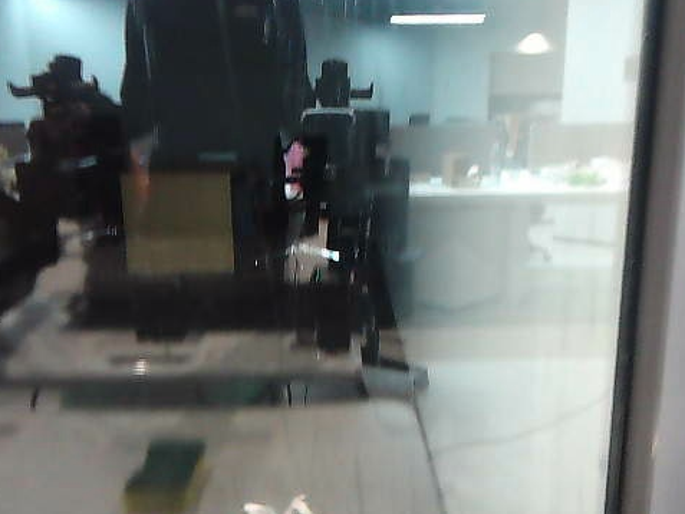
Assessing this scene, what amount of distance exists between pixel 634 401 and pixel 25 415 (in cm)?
83.4

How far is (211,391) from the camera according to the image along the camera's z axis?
102.2cm

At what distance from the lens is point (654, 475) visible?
1.554 ft

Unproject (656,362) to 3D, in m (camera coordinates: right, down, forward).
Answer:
(0.222, 0.075, 0.464)

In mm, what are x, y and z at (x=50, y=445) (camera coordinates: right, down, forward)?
(-387, 251, 873)

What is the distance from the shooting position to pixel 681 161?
1.408ft

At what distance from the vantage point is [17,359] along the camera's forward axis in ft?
3.674

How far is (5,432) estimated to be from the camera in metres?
0.910

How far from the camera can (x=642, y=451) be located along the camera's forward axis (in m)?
0.486

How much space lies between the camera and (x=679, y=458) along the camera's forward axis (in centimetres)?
46.8

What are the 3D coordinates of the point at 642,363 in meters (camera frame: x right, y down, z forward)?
(0.221, 0.079, 0.482)

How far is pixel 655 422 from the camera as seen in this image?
469 millimetres

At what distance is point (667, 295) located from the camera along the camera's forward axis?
1.476ft
